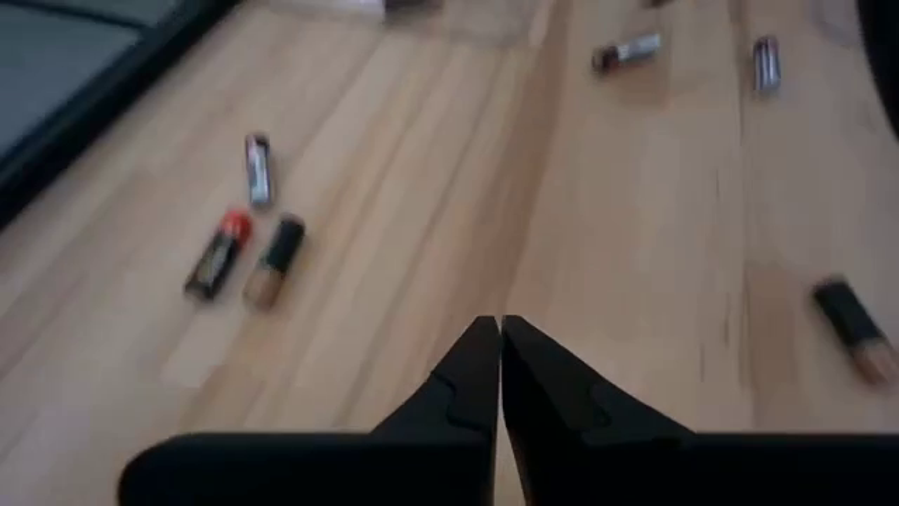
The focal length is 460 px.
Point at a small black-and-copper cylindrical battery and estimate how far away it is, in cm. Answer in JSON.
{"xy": [267, 279], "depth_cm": 21.5}
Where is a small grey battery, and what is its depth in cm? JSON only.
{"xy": [257, 141], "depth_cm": 26.4}
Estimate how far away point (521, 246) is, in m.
0.237
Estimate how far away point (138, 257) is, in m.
0.235
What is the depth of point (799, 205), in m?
0.250
